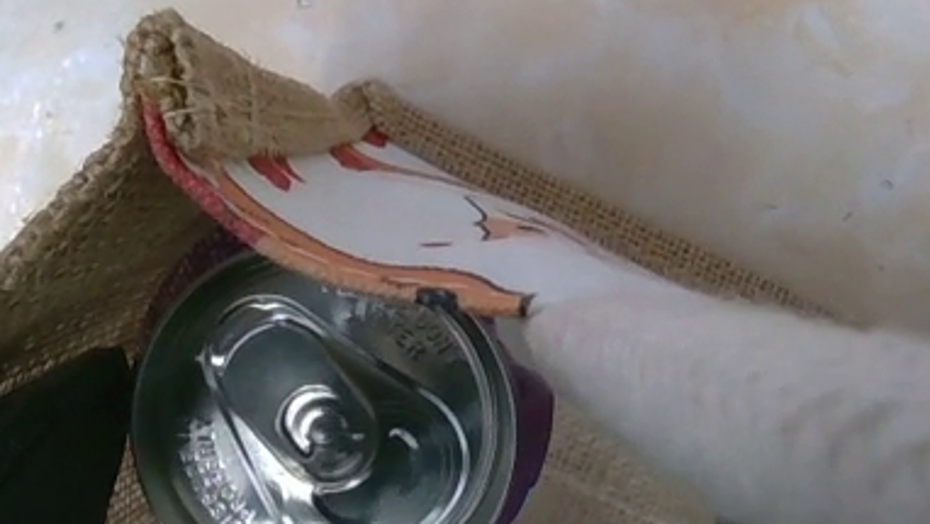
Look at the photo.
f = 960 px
Prompt: How far is the fingertip position from the beverage can at pixel 322,435? Roughly is fine.
Response: 2 cm

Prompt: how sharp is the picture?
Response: a bit soft and blurry

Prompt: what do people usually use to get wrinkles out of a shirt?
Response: an iron or a steamer

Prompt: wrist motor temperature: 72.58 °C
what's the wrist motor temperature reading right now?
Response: the wrist motor is at 72.58 °c.

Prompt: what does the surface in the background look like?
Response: it's a pale, mottled surface in cream and whitish tones.

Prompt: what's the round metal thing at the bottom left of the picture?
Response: it's the top of a drink can with a pull tab.

